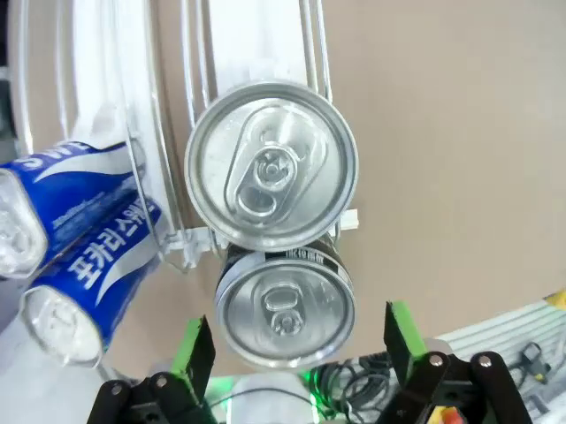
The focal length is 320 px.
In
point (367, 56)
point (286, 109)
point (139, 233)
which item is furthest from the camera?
point (367, 56)

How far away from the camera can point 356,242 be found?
27.1 centimetres

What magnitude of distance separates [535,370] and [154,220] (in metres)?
0.850

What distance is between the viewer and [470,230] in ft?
0.905

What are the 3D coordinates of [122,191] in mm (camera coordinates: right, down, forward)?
(-110, -25, 191)

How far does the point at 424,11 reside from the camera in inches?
7.93

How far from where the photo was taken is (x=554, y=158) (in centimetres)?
25.4

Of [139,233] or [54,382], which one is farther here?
[54,382]

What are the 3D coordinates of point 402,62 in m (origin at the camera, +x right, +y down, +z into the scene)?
(0.090, -0.131, 0.217)

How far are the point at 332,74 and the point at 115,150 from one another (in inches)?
6.39

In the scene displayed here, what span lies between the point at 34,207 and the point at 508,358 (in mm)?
824

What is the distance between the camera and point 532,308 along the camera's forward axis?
516 millimetres

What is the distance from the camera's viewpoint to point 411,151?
0.804 feet

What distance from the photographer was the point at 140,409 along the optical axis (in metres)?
0.089

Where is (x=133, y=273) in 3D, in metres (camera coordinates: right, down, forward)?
(-0.091, 0.026, 0.172)

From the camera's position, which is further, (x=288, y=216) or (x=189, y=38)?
(x=189, y=38)

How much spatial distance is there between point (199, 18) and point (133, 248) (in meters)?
0.171

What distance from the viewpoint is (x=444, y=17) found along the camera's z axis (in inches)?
7.98

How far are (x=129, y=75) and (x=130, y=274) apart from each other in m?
0.149

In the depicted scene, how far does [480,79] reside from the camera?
0.223 meters

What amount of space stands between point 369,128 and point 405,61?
64 millimetres

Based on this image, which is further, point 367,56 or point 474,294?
point 474,294

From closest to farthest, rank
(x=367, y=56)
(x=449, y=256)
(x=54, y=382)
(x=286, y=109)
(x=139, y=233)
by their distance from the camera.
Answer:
(x=286, y=109)
(x=139, y=233)
(x=367, y=56)
(x=449, y=256)
(x=54, y=382)
